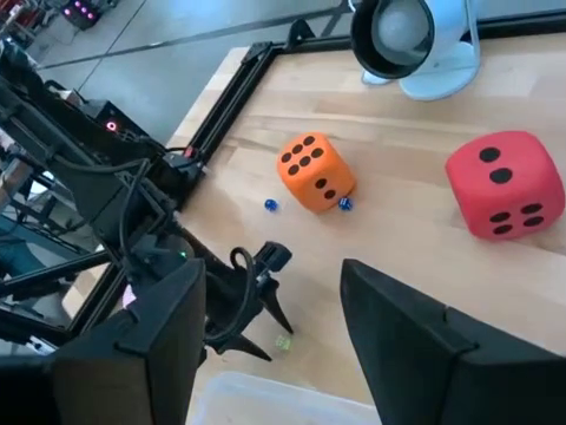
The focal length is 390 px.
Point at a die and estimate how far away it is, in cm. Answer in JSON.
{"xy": [505, 178], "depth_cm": 34.8}
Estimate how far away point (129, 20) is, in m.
5.18
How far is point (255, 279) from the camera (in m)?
0.41
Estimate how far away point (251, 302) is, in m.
0.40
